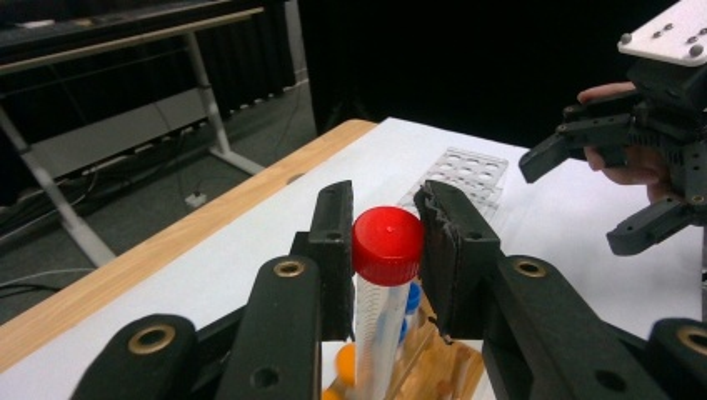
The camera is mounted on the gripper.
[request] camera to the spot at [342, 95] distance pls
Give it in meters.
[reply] 1.593 meters.
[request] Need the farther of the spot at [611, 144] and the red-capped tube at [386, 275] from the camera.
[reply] The spot at [611, 144].
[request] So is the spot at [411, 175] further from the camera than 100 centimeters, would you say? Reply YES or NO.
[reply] NO.
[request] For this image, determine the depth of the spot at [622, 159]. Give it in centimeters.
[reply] 27.9 centimeters.
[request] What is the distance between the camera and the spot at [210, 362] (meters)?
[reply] 0.064 meters.
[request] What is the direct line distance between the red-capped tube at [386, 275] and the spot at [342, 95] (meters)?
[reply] 1.581 meters.
